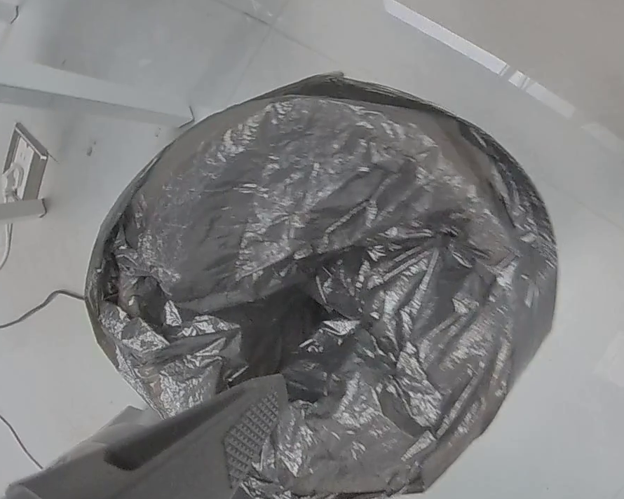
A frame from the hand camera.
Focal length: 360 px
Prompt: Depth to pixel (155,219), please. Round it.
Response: It's about 20 centimeters away.

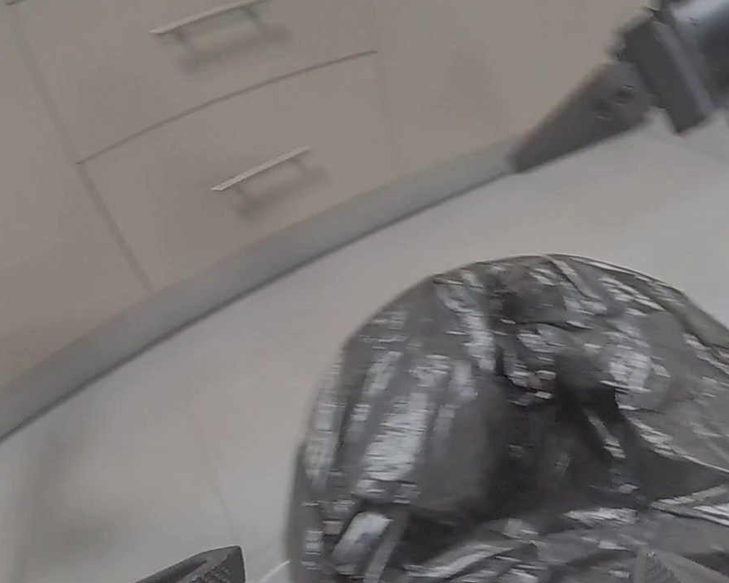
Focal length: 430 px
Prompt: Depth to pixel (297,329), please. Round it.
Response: It's about 67 centimeters away.

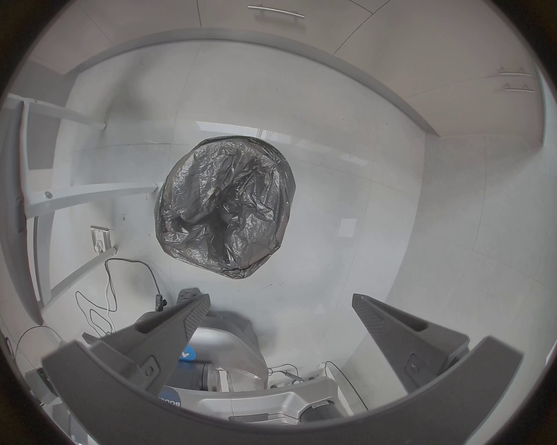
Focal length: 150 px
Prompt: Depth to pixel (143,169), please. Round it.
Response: It's about 39 centimeters away.

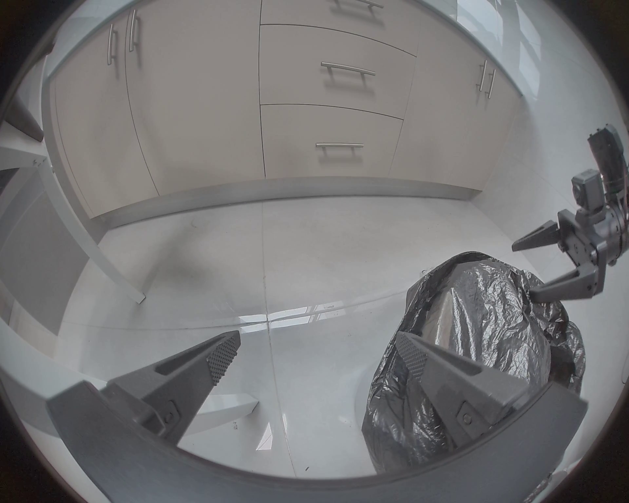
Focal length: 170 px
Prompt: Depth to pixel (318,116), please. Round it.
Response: It's about 41 centimeters away.

